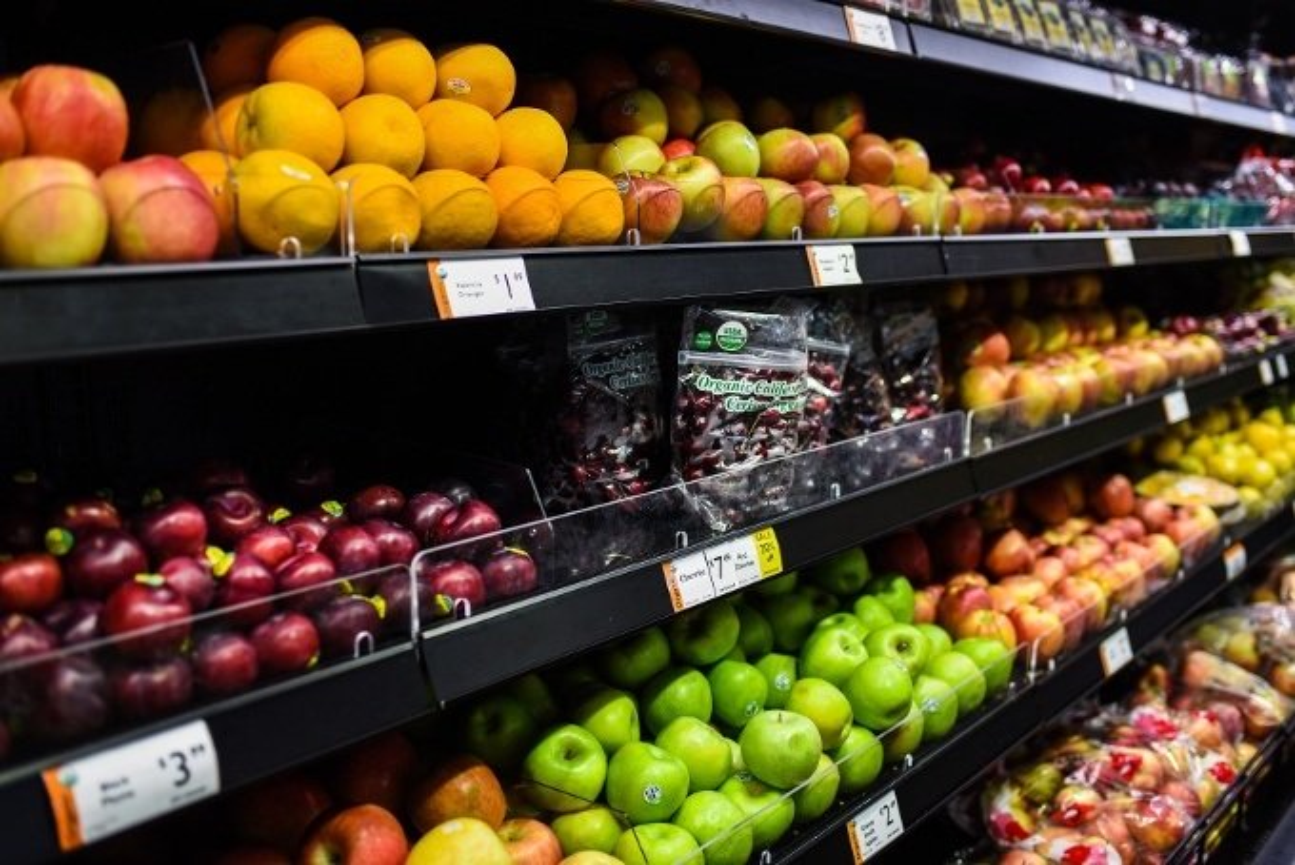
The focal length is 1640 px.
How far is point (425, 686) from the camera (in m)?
1.07
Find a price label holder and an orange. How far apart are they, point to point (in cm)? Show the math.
Price label holder: at (132, 784), depth: about 91.3 cm
Orange: at (292, 122), depth: about 111.6 cm
Difference in the image plane: about 40.8 cm
Depth difference = 111.6 - 91.3 = 20.3 cm
Straight-line distance = sqrt(difference in the image plane^2 + depth difference^2) = sqrt(40.8^2 + 20.3^2) = 45.6 cm
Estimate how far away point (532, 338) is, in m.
1.41
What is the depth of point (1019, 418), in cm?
182.5
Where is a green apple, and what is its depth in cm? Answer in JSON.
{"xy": [564, 770], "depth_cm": 128.2}
